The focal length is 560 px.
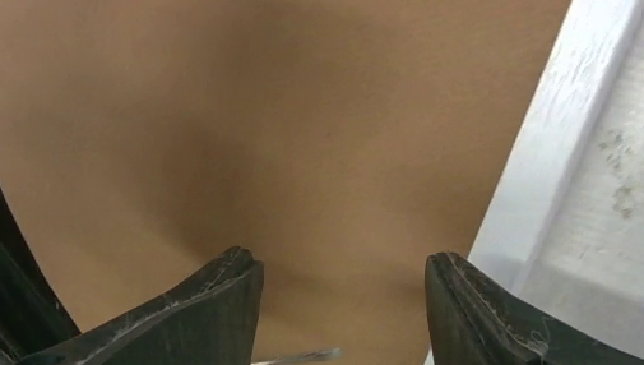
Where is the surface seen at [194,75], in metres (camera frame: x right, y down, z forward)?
(-0.056, -0.047, 0.250)

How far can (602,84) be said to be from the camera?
162 mm

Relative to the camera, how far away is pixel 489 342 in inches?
3.26

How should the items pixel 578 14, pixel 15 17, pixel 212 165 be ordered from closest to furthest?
pixel 578 14 < pixel 212 165 < pixel 15 17

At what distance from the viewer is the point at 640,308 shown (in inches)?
6.99

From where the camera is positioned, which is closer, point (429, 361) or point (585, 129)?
point (585, 129)

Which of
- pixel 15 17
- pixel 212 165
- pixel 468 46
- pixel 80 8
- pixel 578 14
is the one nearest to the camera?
pixel 578 14

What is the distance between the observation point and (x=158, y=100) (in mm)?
262

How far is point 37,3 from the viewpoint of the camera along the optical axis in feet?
1.01

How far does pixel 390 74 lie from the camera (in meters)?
0.20

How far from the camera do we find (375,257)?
8.15 inches

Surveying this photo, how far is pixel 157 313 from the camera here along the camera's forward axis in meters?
0.10

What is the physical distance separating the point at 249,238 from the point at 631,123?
0.15m

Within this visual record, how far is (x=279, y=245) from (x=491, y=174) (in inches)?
3.64

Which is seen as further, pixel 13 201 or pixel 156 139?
pixel 13 201

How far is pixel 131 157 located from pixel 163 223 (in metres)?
0.04

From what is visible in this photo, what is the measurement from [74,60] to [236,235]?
0.14 meters

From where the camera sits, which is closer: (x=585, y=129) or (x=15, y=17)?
(x=585, y=129)

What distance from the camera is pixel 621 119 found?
178 millimetres

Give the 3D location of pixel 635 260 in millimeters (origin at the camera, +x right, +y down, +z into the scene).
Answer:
(105, 26, 177)

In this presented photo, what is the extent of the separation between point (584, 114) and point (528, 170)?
0.078 feet

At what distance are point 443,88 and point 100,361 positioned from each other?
149 mm

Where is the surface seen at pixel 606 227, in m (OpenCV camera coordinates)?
(0.097, 0.015, 0.182)
